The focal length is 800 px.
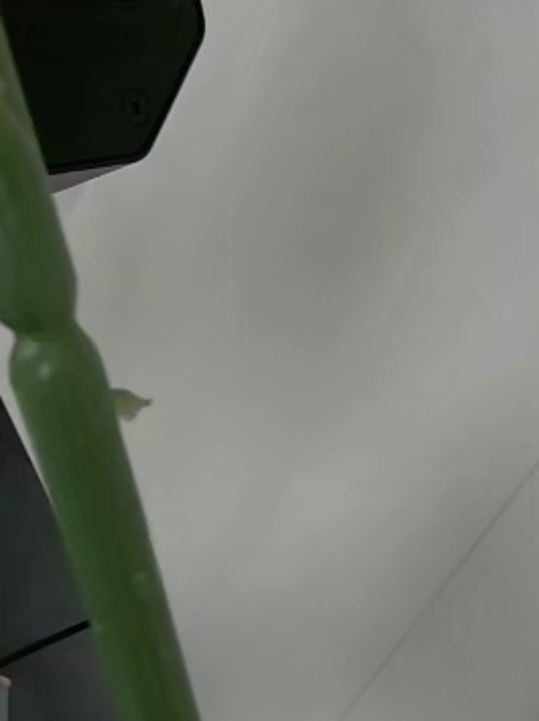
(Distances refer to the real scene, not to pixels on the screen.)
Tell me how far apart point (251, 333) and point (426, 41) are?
14.7 cm

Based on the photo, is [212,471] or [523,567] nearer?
[523,567]

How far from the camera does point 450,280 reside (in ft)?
1.029

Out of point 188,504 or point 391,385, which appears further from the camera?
point 188,504

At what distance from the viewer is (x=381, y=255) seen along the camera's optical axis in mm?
344

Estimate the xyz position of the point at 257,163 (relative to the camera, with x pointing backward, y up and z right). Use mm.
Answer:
(-417, 97, -6)

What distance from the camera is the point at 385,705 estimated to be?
0.303m

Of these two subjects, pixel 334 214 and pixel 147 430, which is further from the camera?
pixel 147 430

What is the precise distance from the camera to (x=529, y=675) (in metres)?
0.261

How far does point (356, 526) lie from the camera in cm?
33.0

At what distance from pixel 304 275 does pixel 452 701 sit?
19.7 cm

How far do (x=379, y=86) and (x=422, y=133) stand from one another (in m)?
0.037

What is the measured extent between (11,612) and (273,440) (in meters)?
2.160

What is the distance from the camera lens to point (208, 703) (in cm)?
38.6

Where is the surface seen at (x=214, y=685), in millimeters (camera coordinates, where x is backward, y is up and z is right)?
(-384, -163, -27)

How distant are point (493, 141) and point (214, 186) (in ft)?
0.572

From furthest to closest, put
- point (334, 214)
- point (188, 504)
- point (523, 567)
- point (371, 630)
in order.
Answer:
point (188, 504)
point (334, 214)
point (371, 630)
point (523, 567)

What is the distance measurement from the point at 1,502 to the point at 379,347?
2.280 meters

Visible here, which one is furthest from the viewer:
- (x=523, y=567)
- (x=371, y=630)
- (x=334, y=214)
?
(x=334, y=214)

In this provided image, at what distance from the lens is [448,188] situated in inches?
12.67

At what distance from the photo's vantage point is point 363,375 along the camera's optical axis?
341 mm

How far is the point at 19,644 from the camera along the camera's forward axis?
7.231ft

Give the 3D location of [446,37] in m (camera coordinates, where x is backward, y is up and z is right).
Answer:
(-0.335, 0.125, 0.069)
